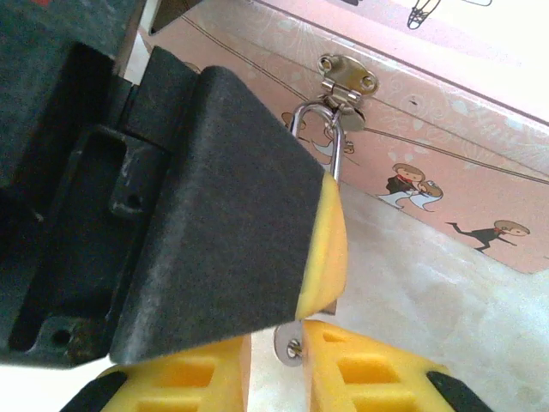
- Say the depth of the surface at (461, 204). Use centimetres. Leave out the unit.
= 15
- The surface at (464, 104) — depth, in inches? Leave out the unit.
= 4
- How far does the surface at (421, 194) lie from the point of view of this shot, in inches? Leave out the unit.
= 6
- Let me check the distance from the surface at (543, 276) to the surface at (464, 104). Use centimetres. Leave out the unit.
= 12
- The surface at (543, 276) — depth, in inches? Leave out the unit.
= 7
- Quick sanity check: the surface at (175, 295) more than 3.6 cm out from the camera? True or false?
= true
